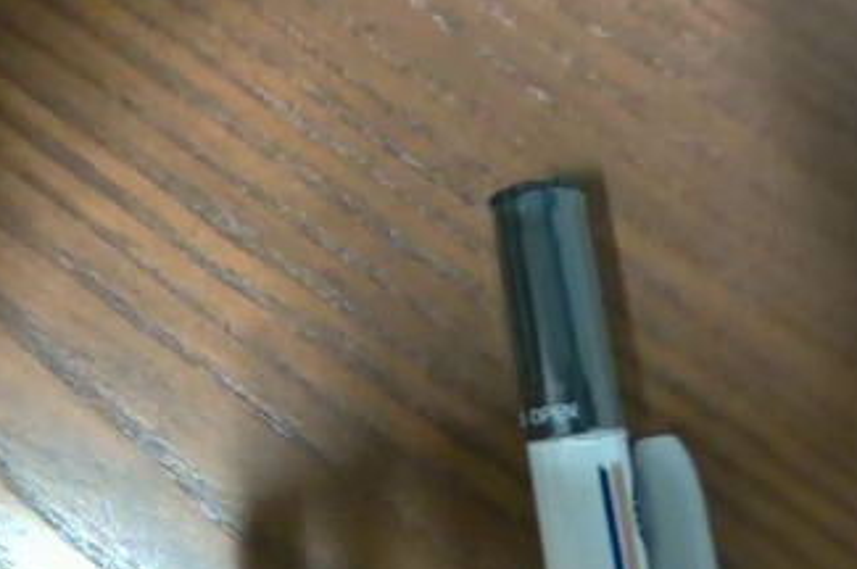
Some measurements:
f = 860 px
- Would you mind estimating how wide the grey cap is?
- 0.5 in
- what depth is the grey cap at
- 5.0 in
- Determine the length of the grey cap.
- 1.5 in
